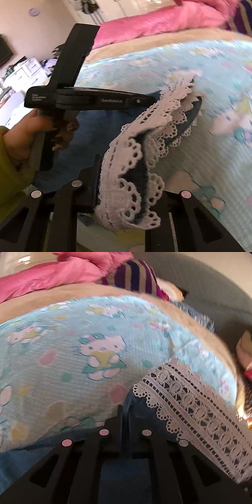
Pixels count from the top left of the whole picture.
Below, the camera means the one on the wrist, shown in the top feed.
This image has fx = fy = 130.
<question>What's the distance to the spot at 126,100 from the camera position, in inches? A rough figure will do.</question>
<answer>The depth is 5 inches.</answer>
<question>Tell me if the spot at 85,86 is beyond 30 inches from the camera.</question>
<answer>nope</answer>
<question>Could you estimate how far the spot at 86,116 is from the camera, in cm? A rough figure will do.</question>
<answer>Looks like 28 centimetres.</answer>
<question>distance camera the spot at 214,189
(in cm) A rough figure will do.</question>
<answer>Estimated at 11 centimetres.</answer>
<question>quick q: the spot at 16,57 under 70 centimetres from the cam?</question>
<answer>nope</answer>
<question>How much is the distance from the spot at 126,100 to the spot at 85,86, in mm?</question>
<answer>About 372 millimetres apart.</answer>
